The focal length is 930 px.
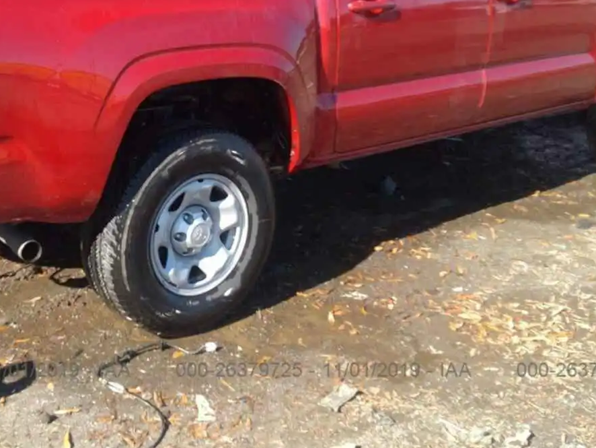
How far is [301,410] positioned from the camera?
3.58 metres

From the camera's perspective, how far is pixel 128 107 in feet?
11.1

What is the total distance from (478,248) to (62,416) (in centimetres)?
257

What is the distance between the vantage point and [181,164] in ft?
12.1

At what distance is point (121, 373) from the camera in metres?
3.70

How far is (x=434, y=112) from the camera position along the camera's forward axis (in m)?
4.72

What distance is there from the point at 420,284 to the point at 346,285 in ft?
1.19

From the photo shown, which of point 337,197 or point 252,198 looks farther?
point 337,197

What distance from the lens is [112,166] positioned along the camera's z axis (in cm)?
363

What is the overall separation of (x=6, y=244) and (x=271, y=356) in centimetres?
120

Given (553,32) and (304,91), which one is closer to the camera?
(304,91)

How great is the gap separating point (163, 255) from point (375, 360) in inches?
37.7

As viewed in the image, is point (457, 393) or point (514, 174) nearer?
point (457, 393)

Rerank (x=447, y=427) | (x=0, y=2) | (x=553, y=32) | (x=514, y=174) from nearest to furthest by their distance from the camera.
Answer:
(x=0, y=2) < (x=447, y=427) < (x=553, y=32) < (x=514, y=174)

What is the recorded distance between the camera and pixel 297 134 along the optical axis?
13.4 feet

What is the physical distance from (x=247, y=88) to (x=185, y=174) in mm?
530

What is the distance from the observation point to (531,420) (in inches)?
144

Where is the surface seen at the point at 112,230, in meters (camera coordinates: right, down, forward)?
(-0.72, 0.03, 3.62)

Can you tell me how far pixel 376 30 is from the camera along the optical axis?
4.20 m

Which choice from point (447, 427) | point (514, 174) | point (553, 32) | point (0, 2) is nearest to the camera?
point (0, 2)

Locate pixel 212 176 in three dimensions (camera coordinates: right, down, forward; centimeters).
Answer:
(-35, -20, 385)

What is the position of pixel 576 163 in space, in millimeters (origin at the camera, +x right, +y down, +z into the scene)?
(1887, -431, 6717)

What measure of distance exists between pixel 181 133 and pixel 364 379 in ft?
3.97
